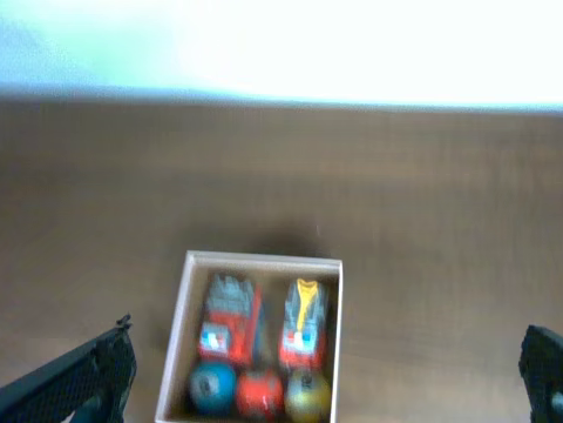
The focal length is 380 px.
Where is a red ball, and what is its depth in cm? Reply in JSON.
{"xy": [259, 383], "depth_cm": 45.1}
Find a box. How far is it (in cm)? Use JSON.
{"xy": [205, 263], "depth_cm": 48.9}
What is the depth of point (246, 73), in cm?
62.3
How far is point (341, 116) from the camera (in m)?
0.647
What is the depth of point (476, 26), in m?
0.492
